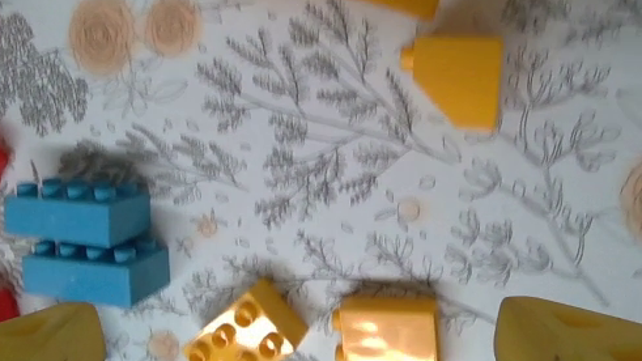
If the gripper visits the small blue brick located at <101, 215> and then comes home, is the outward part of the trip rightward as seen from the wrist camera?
no

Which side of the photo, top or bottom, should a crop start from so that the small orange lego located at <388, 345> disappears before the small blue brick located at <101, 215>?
bottom

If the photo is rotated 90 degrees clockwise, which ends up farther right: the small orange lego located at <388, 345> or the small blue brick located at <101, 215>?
the small blue brick

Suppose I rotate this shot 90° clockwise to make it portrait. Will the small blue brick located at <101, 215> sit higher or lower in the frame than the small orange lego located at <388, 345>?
higher

